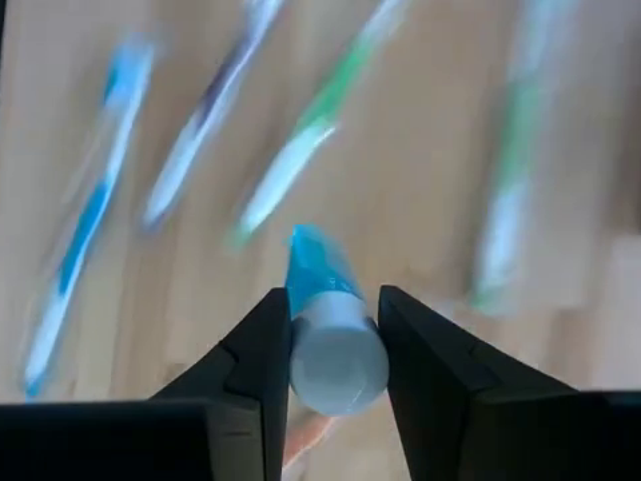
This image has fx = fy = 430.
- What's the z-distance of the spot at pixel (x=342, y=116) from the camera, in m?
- about 0.226 m
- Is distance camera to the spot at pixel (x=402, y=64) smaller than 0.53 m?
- yes
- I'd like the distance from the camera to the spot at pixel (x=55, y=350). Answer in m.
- about 0.227 m
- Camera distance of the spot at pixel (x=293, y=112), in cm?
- about 22.3 cm
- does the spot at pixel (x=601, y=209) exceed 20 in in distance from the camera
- no
